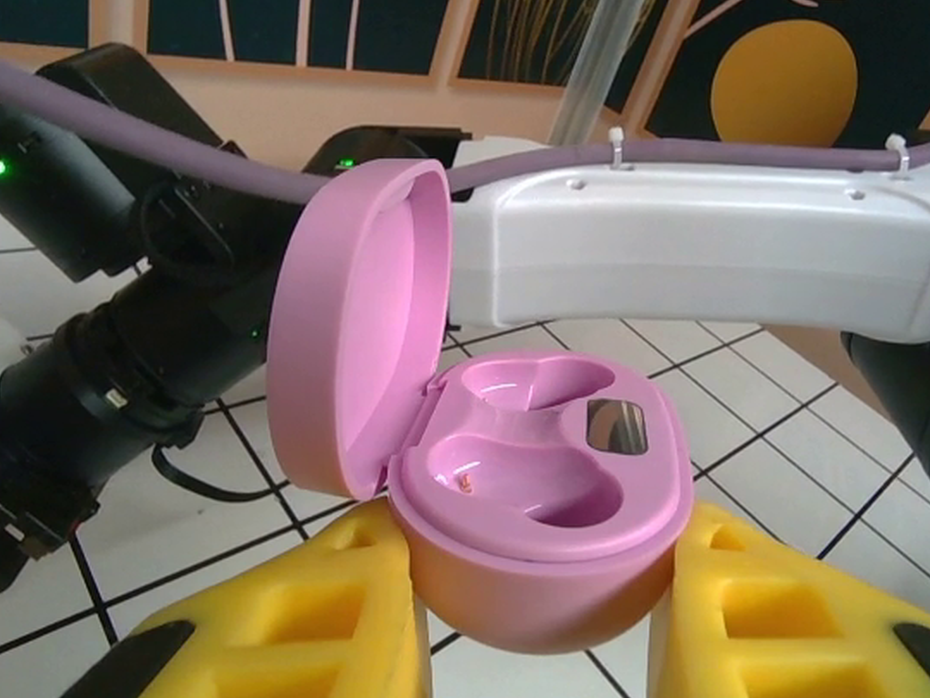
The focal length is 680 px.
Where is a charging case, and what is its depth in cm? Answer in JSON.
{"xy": [534, 469], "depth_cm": 8.9}
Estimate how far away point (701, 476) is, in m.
0.538
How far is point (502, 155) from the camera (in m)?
0.252
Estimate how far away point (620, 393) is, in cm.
10.8
